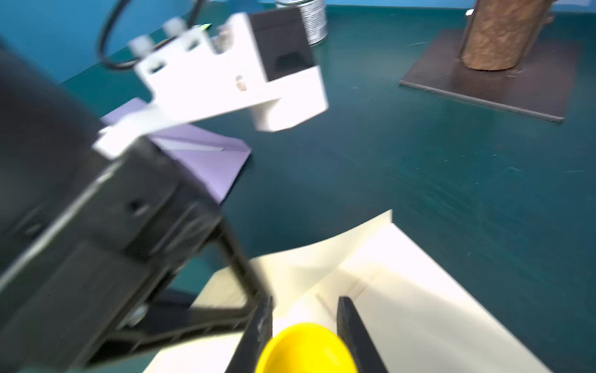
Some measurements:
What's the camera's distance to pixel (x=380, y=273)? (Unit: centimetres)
Its depth is about 16.6 centimetres.
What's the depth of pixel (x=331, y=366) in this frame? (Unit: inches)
2.7 inches, roughly.
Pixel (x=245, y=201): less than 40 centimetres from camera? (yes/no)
yes
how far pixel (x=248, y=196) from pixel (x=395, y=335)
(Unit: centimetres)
Approximately 15.0 centimetres.
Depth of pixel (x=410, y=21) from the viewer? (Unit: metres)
About 0.386 metres from the camera.
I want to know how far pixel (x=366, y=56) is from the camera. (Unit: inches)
Maybe 13.5 inches.
